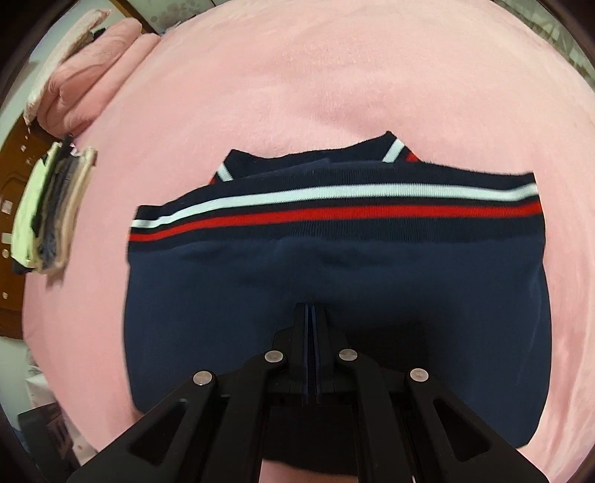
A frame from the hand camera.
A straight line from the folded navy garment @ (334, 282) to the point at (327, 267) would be 1.0 cm long.
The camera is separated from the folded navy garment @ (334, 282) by 13.1 cm.
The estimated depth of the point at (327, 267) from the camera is 13.3 cm.
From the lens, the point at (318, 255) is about 13.4 cm away.
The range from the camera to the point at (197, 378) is 6.6 cm.
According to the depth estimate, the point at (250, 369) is 7.2 cm from the camera.
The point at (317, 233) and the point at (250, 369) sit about 8.6 cm from each other.
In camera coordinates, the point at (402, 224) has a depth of 12.5 cm.
